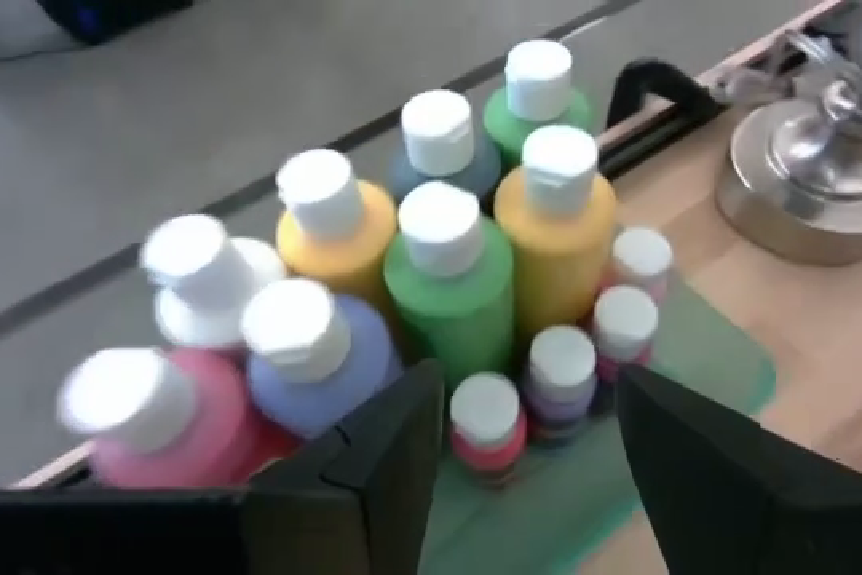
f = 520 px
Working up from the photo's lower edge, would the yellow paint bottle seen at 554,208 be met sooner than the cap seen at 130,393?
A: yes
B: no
B: no
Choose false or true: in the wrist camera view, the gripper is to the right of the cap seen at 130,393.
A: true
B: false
A: true
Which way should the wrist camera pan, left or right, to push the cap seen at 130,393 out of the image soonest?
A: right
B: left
A: right
